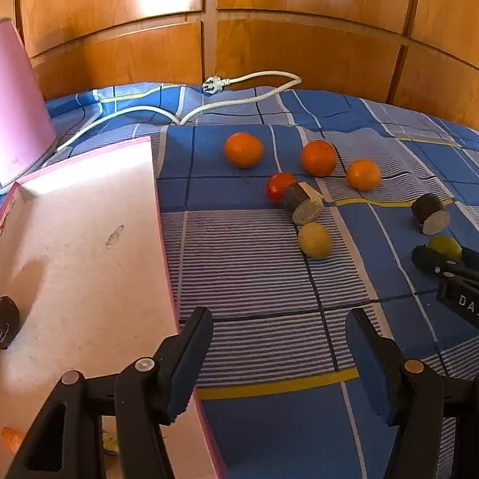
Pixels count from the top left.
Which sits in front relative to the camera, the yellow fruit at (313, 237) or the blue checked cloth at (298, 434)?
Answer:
the blue checked cloth
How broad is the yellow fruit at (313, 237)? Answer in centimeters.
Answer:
around 2.4 cm
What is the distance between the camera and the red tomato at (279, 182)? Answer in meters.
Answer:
around 0.231 m
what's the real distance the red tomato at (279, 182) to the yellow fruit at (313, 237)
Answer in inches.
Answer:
around 2.6 in
